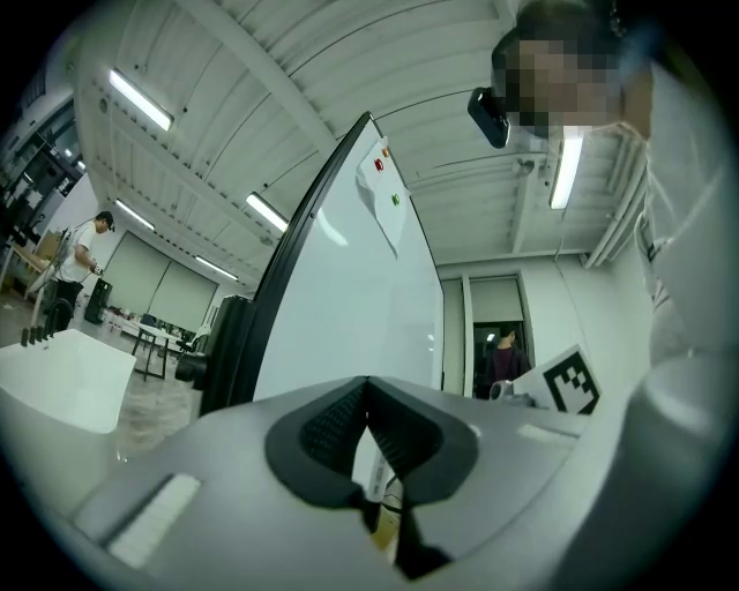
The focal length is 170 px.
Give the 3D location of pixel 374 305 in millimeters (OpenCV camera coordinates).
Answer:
(10, 18, 288)

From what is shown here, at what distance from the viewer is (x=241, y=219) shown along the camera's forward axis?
231.8 cm

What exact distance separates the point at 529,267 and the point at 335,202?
2.914 meters

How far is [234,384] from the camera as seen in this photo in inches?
3.65

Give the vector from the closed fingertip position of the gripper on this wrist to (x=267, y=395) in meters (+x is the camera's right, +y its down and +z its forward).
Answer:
(-0.090, 0.028, 0.008)

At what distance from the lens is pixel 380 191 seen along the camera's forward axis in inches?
13.60

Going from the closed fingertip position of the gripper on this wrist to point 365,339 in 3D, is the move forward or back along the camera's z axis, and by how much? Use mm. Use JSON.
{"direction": "forward", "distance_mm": 145}

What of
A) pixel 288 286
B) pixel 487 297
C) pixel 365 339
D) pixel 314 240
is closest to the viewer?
pixel 288 286

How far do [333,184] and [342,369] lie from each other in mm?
242

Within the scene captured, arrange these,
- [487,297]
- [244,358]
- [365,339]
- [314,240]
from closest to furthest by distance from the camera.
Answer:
[244,358] → [314,240] → [365,339] → [487,297]

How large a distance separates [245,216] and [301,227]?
3.168 meters

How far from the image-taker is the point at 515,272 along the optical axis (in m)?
2.084

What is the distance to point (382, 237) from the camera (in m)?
0.335

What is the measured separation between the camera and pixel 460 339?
2.084m

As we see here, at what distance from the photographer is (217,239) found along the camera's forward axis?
282.6 centimetres

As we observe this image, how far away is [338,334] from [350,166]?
262 millimetres

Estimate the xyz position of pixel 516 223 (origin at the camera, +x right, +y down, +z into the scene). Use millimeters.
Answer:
(1730, -837, 1591)

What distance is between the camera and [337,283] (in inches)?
8.20

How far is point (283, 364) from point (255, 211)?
3013mm

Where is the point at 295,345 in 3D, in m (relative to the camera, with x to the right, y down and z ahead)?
(-0.067, 0.047, 0.149)

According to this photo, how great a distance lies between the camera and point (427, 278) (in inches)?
28.55

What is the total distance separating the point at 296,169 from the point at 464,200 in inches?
75.14

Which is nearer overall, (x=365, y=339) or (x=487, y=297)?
(x=365, y=339)

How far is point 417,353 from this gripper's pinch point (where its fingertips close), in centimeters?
44.6

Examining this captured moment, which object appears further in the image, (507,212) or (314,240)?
(507,212)

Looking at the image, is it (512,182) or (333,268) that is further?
(512,182)

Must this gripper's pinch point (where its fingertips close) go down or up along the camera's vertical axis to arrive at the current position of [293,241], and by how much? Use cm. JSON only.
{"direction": "up", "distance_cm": 10.3}
